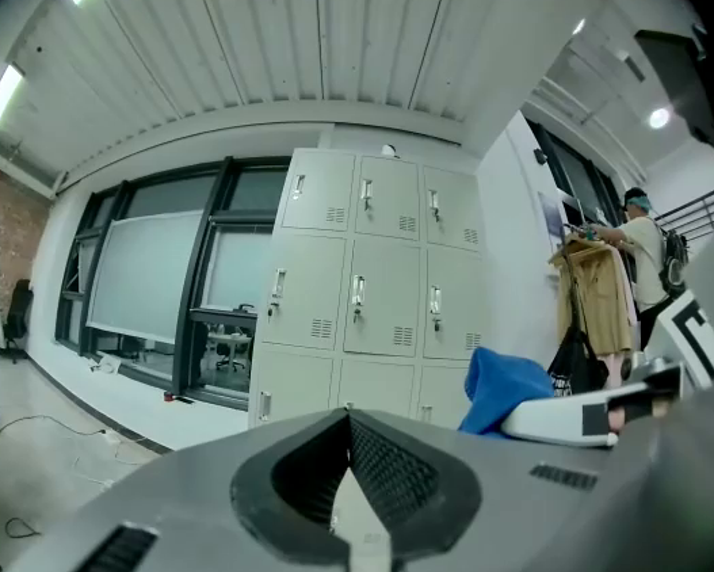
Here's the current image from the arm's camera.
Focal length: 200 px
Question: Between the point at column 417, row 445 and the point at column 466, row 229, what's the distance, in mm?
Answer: 974mm

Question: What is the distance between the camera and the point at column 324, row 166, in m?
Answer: 0.882m

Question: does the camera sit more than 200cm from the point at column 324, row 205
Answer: no

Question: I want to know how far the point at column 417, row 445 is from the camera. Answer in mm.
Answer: 64mm

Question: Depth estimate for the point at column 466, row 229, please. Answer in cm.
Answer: 85.7cm

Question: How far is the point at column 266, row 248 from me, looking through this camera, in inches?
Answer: 63.2in

